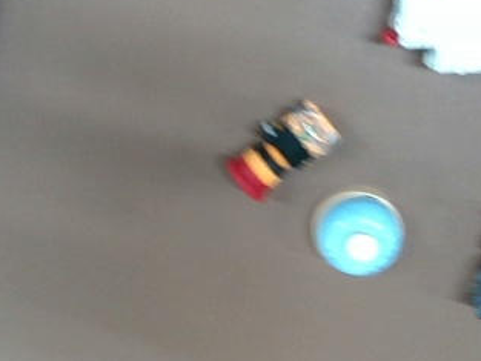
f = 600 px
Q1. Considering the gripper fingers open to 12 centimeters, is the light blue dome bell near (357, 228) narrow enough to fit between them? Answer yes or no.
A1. yes

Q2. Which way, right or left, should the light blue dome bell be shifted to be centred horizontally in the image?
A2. left

